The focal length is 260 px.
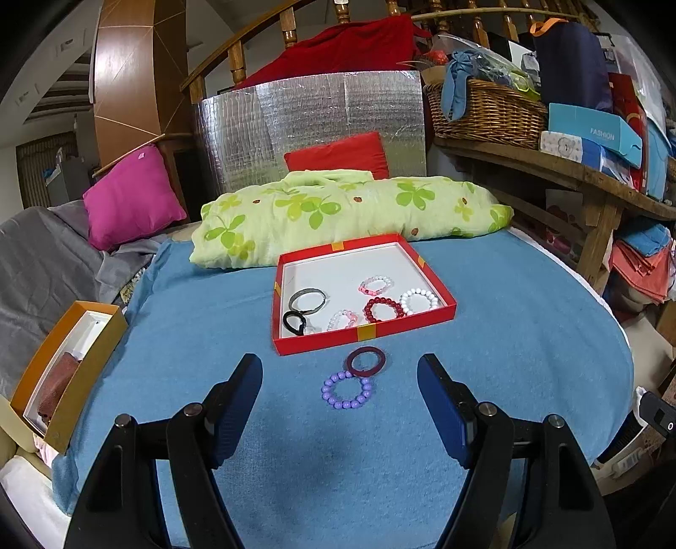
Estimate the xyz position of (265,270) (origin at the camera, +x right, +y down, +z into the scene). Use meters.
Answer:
(-0.162, -0.044, 0.569)

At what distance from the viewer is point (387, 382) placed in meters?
0.294

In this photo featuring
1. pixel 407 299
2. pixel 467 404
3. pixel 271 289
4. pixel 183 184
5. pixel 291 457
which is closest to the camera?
pixel 467 404

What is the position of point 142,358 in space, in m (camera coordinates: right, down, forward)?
(-0.361, 0.126, 0.368)

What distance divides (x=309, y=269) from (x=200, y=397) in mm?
327

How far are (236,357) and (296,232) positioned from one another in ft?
1.000

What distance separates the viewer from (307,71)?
31.43 inches

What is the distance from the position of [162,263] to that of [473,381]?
77.8 cm

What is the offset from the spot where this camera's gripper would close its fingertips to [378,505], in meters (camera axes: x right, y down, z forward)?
(0.039, 0.170, 0.052)

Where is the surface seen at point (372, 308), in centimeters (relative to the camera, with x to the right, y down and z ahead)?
(5.5, 2.9, 40.7)

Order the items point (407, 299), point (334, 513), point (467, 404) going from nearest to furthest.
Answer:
1. point (467, 404)
2. point (334, 513)
3. point (407, 299)

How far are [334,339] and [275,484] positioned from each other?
20.2 cm

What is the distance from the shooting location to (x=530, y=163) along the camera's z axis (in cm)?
48.1

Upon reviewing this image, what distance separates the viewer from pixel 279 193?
0.627 meters

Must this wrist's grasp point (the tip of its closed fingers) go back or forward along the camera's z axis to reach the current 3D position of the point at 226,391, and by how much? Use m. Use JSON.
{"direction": "back", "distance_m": 0.046}

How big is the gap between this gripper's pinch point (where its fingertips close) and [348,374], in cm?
18.7

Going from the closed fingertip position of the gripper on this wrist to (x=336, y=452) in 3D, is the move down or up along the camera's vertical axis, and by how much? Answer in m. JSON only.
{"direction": "down", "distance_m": 0.134}

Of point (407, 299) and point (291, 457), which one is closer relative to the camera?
point (291, 457)

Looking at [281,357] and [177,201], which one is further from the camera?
[177,201]

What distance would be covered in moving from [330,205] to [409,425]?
1.506ft

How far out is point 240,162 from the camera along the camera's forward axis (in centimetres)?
100.9

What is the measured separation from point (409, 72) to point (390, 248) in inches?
34.71

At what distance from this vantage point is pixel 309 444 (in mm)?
243

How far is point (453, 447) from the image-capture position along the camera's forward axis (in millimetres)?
71

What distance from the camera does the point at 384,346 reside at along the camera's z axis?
1.125ft

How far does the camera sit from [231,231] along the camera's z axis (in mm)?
550

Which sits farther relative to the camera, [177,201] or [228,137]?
[228,137]
